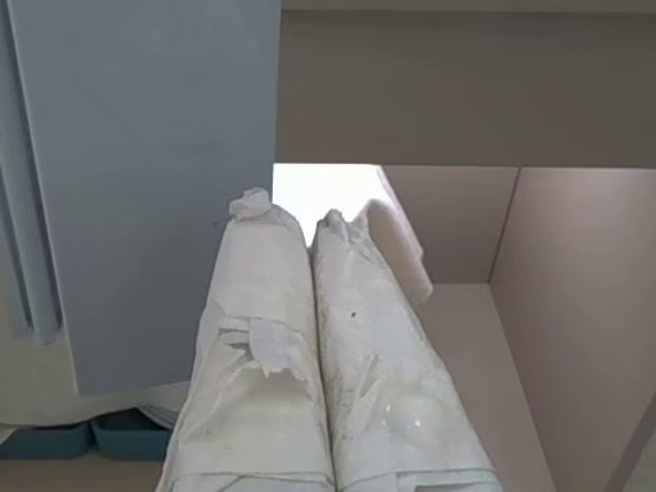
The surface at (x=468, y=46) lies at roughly 0.43 metres from the camera.
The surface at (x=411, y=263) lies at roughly 0.75 metres from the camera.
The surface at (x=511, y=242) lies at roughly 0.93 metres from the camera.
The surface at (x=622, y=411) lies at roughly 0.66 metres from the camera.
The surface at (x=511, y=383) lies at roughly 0.88 metres from the camera.
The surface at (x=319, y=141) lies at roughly 0.46 metres from the camera.
